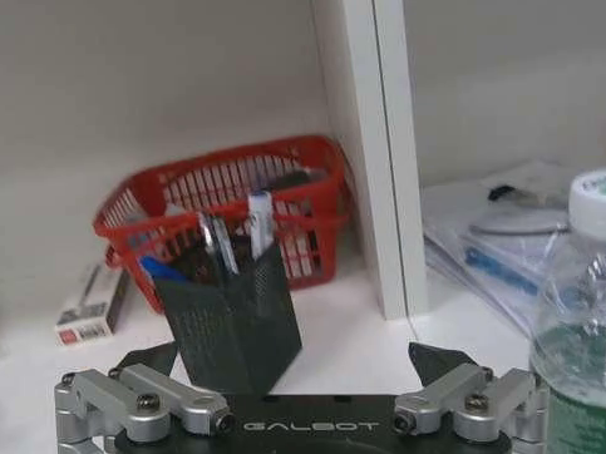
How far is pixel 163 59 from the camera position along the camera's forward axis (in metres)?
0.544

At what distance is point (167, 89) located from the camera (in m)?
0.558

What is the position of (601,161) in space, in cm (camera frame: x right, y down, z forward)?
(37.6, -8.3, 64.3)

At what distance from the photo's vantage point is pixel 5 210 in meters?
0.603

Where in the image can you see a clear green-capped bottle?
(602, 374)

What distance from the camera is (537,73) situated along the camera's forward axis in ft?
1.948

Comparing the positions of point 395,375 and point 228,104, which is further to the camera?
point 228,104

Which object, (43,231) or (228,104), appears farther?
(43,231)

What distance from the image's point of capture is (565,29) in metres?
0.575

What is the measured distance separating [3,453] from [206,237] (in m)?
0.235

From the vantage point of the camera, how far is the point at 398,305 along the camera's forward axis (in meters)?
0.427

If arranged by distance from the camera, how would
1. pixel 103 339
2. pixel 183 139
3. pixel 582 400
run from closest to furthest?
pixel 582 400 < pixel 103 339 < pixel 183 139

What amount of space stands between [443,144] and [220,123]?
10.86 inches

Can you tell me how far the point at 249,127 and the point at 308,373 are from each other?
1.026 feet

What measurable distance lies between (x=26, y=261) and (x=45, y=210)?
0.087 meters

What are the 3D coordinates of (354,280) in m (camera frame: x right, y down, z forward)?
(0.051, 0.054, 0.501)

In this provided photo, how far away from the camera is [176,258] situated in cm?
37.5

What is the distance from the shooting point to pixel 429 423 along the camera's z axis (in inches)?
4.79
